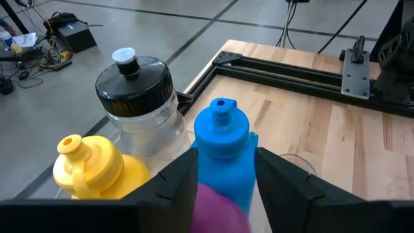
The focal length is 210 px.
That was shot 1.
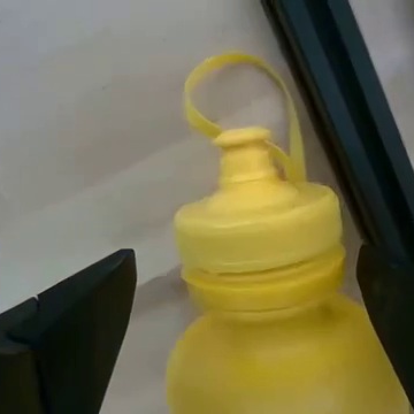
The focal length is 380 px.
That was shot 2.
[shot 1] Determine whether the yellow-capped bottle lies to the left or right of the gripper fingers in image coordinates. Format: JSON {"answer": "left"}
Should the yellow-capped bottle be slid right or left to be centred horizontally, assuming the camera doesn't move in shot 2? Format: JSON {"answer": "left"}
